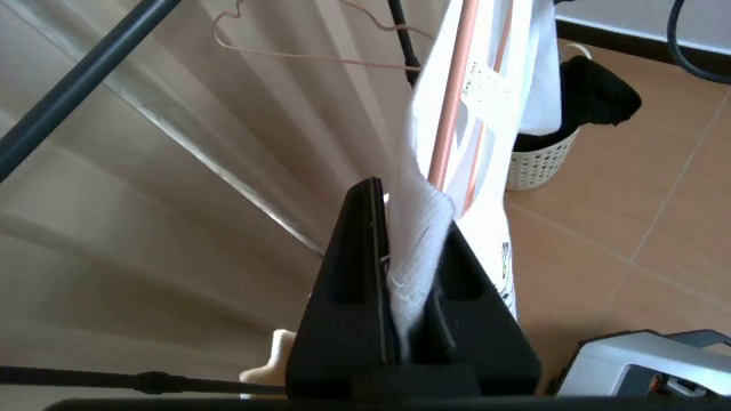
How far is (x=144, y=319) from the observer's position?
87.3 centimetres

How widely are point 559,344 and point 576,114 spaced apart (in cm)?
71.6

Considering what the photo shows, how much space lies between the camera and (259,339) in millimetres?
1314

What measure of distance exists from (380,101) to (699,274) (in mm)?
1119

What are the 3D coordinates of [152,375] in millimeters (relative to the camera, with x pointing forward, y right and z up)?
(610, -348, -283)

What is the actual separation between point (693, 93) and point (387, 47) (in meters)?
1.192

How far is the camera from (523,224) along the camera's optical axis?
1375 millimetres

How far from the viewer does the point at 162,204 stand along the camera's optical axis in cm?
79.8

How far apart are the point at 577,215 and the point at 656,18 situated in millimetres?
811

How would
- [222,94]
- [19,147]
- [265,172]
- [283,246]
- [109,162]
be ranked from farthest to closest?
[283,246] > [265,172] > [222,94] > [109,162] > [19,147]

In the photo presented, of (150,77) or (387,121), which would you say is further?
(387,121)

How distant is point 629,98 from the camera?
3.596 ft

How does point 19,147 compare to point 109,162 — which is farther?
point 109,162

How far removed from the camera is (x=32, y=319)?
678mm

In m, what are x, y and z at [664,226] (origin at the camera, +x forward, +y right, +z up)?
(1.224, 0.988, -0.077)

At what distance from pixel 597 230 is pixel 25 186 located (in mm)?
1512

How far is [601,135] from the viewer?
4.687 ft

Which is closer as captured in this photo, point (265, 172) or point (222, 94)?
point (222, 94)

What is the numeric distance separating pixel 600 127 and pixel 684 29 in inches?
16.79

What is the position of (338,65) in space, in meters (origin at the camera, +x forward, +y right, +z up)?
(0.951, -0.064, 0.351)

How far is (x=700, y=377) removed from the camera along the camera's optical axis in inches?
33.06

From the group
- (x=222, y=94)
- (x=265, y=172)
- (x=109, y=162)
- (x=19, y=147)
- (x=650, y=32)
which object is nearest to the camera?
(x=19, y=147)

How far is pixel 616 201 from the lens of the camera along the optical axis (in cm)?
130.6
